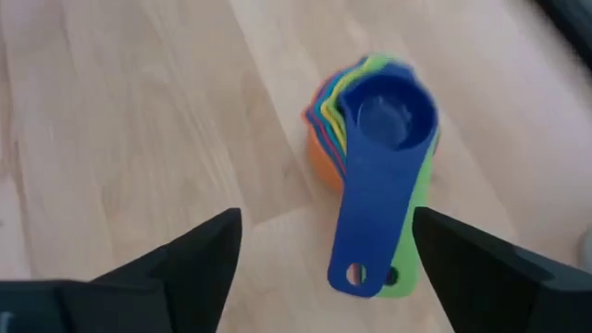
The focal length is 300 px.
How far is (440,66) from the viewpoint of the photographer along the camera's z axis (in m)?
0.275

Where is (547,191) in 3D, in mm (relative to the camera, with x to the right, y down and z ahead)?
(203, 19, 241)

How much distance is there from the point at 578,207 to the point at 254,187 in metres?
0.259

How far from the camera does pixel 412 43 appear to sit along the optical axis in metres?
0.281

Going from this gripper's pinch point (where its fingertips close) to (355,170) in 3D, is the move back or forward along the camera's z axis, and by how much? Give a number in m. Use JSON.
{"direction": "forward", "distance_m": 0.047}

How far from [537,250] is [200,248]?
0.845 ft

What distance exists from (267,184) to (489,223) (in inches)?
6.76

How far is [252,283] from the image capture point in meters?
0.197

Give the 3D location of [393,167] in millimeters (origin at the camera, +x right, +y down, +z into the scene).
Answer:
(51, 0, 158)

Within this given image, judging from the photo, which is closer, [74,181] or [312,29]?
[74,181]

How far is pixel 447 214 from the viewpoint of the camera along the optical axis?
22.7cm

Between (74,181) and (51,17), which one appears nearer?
(74,181)

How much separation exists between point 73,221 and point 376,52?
27.4 cm

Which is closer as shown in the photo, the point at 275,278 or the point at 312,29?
the point at 275,278

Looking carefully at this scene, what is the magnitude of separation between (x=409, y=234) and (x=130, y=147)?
7.87 inches

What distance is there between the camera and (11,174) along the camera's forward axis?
0.206 metres

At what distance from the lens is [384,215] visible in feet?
0.495

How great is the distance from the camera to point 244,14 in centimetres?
27.4

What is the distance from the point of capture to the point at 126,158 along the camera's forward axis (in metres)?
0.218

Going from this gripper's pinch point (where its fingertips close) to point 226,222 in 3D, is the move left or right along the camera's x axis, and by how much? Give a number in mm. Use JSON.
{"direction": "left", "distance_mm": 32}

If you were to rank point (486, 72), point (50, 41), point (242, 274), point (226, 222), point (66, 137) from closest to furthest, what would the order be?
point (226, 222), point (242, 274), point (66, 137), point (50, 41), point (486, 72)

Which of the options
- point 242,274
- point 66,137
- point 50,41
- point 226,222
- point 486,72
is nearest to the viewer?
point 226,222

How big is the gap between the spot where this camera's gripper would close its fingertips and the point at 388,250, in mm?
57

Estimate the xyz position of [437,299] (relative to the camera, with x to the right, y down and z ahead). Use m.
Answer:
(0.096, 0.091, 0.204)

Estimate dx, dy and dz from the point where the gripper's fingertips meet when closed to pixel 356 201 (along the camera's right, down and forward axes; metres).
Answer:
(0.020, -0.001, 0.043)

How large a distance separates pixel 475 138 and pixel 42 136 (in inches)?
13.40

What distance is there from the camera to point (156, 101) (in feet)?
0.774
